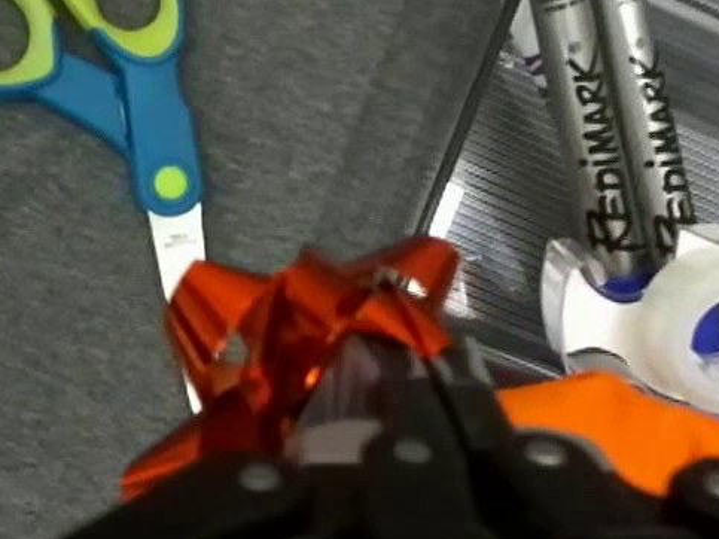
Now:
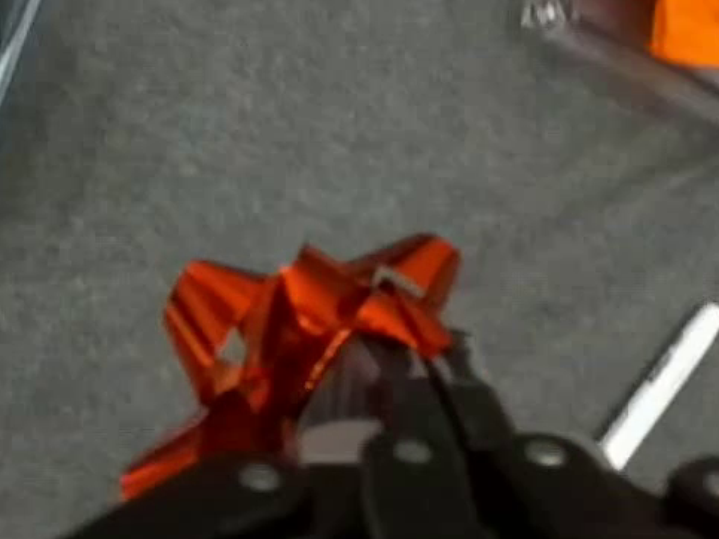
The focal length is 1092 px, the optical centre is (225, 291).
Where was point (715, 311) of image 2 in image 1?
out of view
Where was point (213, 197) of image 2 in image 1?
out of view
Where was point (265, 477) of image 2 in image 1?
on the gripper
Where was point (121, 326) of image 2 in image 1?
out of view
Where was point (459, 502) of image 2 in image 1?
on the gripper
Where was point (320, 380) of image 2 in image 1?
moved
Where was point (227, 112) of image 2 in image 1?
out of view
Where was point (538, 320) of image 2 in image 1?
out of view
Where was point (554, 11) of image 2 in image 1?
out of view
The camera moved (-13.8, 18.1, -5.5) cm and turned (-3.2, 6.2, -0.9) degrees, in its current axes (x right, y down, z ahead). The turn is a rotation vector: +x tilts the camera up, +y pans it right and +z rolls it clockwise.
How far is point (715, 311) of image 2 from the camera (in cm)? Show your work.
Same point in image 1: out of view, so can't triangulate
Depth ≈ 42.9 cm
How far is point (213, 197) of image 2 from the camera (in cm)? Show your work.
Same point in image 1: out of view, so can't triangulate
Depth ≈ 38.4 cm
